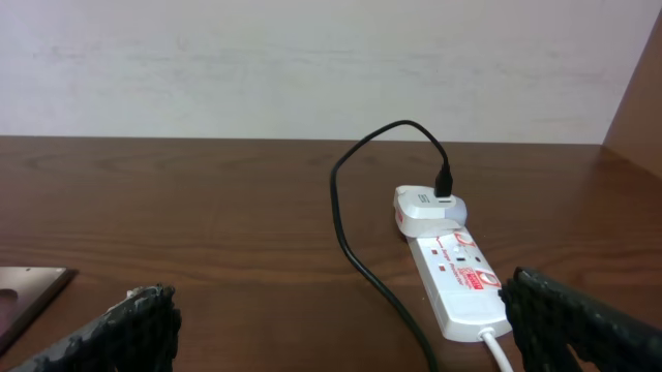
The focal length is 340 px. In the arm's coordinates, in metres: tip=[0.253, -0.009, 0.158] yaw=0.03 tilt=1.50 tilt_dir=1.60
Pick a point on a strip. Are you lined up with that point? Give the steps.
Strip: at (460, 282)
Where the gripper would land if lowered vertically: below the image
Offset right in the image ≈ 0.118 m
Offset up in the image ≈ 0.146 m
Image right, in the arm's axes = (cos(yaw), sin(yaw)) = (cos(0.03), sin(0.03)) = (1.000, 0.030)
Image up, in the arm's axes = (-sin(yaw), cos(yaw)) = (-0.030, 1.000)
Move = offset right × image right + offset up × image up = 0.118 × (1.000, 0.030) + 0.146 × (-0.030, 1.000) = (0.114, 0.150) m
Target = tip + move = (0.253, -0.009) + (0.114, 0.150) = (0.367, 0.141) m
Length of the move = √(0.114² + 0.150²) = 0.188 m
Lined up (within 0.02 m)? 0.188 ≥ 0.02, so no
